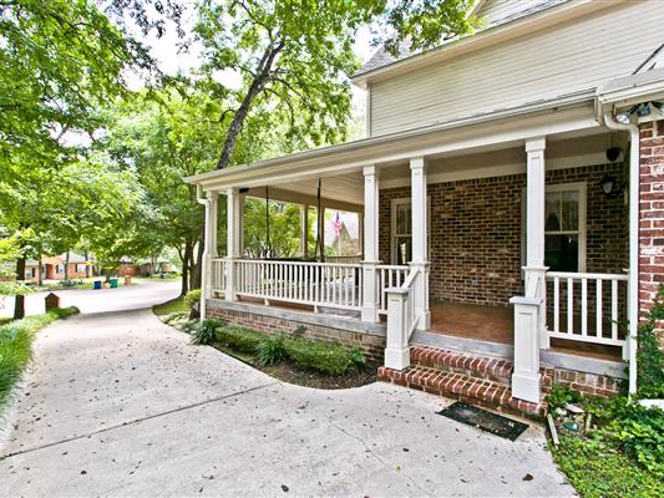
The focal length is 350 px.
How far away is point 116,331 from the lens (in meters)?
9.07

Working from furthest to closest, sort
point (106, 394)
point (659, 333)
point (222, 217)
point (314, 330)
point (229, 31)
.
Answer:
point (222, 217)
point (229, 31)
point (314, 330)
point (106, 394)
point (659, 333)

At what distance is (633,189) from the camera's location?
3.56m

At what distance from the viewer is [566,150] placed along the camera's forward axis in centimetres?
566

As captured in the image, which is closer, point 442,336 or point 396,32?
point 442,336

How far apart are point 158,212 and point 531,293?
12.3m

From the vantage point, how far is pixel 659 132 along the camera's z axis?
343 centimetres

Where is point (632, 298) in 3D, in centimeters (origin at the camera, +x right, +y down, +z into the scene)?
(294, 48, 355)

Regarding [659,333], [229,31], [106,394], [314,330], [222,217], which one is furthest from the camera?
[222,217]

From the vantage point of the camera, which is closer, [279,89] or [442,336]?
[442,336]

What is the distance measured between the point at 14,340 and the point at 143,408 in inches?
202

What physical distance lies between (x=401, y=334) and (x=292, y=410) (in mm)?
1731

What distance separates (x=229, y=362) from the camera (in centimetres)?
593

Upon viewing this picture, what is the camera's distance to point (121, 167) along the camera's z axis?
13.0m

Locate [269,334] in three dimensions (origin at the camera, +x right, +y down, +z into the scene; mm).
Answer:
(-1240, 1691, 6902)

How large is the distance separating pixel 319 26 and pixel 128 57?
3942 mm

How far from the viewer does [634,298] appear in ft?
11.5

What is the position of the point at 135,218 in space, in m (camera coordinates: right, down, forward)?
(-6.99, -1.08, 12.20)

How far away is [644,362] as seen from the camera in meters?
3.40

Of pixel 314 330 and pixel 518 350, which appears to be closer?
pixel 518 350

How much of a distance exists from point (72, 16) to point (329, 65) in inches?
311

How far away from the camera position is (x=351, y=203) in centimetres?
1201

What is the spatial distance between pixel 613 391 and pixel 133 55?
7961 mm
